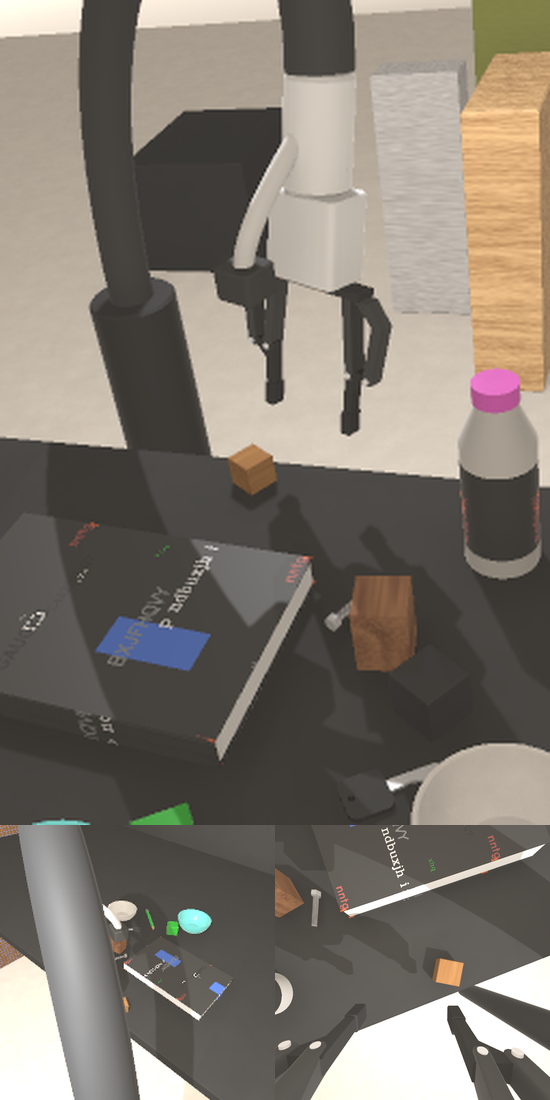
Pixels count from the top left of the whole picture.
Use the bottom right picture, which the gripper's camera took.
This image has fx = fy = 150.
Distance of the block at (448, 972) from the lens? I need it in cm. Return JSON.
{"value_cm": 14.9}
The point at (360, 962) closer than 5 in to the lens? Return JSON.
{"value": false}
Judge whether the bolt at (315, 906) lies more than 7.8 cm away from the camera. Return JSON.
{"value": true}
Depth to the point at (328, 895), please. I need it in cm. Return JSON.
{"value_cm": 17.5}
